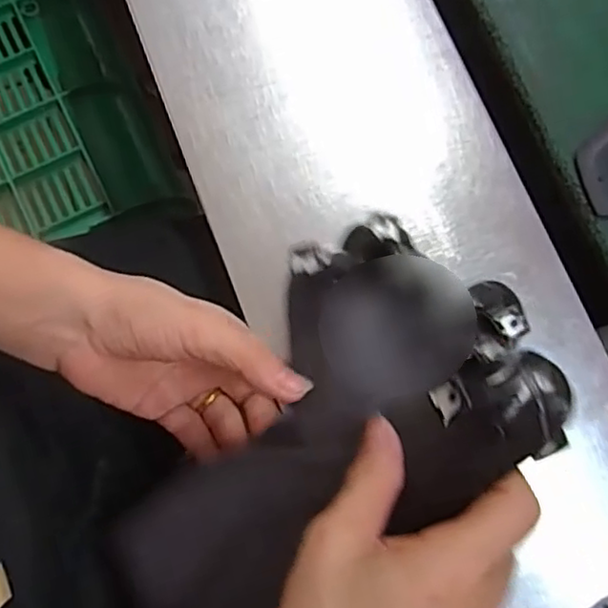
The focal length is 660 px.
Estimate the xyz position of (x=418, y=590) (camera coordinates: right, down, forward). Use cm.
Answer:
(4.4, 10.9, 25.4)

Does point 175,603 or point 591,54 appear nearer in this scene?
point 175,603

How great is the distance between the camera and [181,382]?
373 mm

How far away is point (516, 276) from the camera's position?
40.2 centimetres

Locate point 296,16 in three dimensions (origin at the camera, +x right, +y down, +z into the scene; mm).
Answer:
(-4, -196, 442)

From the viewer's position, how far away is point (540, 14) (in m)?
0.471

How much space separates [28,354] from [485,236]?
0.271 m

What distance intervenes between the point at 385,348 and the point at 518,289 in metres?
0.109

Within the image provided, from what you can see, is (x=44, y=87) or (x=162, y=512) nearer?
(x=162, y=512)

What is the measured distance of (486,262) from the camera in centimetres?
40.3

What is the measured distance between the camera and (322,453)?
32.6cm

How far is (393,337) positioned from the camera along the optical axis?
346 mm

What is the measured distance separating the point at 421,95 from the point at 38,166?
1.370 feet

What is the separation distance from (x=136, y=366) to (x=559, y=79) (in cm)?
35.0

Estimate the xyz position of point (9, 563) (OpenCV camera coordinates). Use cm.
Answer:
(-11.0, 9.7, 25.6)

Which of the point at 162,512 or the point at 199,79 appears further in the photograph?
the point at 199,79

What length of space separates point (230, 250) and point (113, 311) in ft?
0.383

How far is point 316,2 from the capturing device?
0.443 meters

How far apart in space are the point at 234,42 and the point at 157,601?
341 millimetres

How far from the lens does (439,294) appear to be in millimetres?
334

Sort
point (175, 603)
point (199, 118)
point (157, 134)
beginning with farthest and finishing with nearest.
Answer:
point (157, 134) > point (199, 118) > point (175, 603)

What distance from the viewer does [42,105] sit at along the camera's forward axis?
68.3 centimetres

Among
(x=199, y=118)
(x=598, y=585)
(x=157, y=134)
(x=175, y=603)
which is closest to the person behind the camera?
(x=175, y=603)
